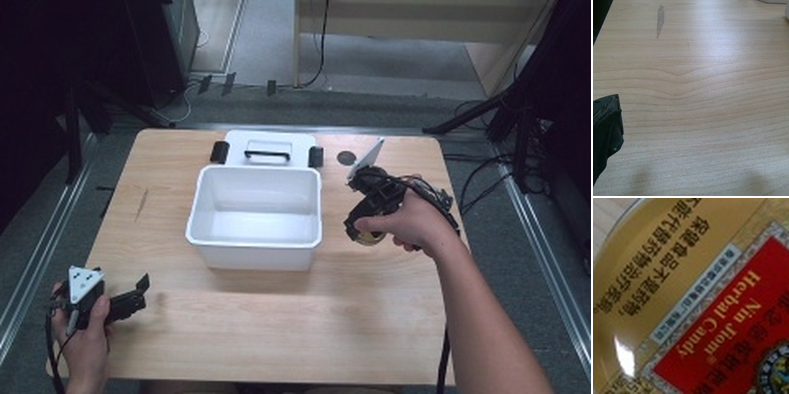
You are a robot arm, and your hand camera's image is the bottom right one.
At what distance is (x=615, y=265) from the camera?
79 millimetres

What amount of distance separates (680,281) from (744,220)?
0.016 meters

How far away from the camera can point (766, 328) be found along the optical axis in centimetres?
8.0

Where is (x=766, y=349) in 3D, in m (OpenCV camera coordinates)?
(0.014, 0.010, 0.081)

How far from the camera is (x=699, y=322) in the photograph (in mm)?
81

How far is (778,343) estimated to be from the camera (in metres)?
0.080

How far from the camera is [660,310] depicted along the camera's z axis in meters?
0.081

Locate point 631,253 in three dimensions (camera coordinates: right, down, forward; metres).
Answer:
(-0.011, -0.008, 0.078)

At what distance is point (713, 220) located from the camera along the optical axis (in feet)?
0.247

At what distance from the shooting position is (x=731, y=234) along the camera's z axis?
0.248 feet

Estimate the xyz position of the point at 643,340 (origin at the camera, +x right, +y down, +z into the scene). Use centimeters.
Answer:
(-0.9, 0.8, 8.2)

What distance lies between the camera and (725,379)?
0.083 m

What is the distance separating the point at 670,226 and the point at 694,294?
0.013 m

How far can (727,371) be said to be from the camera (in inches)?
3.25

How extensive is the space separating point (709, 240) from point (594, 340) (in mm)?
30
